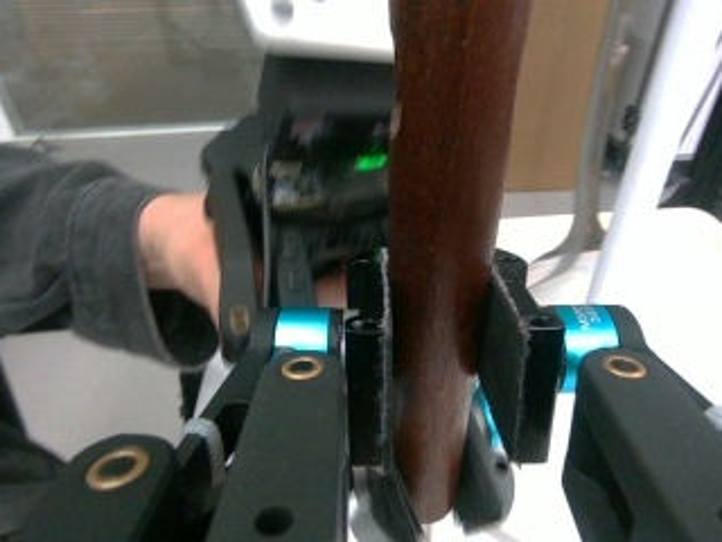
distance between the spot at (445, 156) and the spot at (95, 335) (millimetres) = 286
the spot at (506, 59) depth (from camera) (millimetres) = 66
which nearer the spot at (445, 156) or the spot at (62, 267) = spot at (445, 156)
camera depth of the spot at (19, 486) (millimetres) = 361
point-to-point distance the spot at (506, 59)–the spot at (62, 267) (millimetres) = 295
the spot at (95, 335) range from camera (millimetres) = 295
